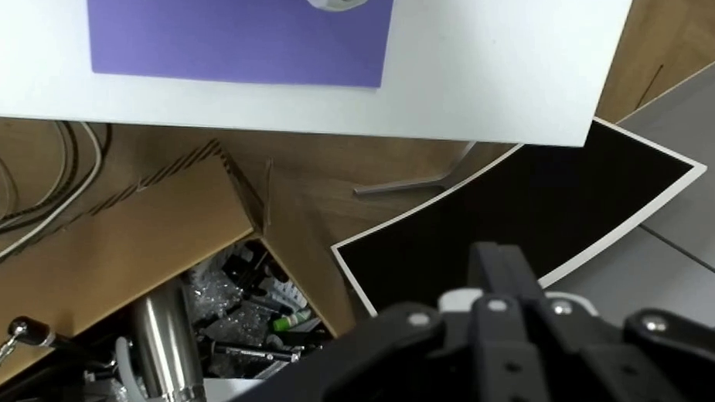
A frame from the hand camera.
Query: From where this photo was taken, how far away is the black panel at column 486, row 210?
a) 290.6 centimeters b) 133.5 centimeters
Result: b
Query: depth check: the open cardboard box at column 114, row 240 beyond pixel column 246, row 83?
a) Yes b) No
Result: a
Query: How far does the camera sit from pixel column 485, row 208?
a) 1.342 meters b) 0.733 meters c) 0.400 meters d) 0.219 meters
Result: a
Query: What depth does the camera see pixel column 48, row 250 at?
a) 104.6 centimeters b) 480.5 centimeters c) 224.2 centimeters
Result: a
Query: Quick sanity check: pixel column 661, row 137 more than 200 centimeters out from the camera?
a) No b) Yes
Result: a
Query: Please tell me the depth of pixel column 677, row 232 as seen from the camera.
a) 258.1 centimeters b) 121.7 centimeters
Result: b
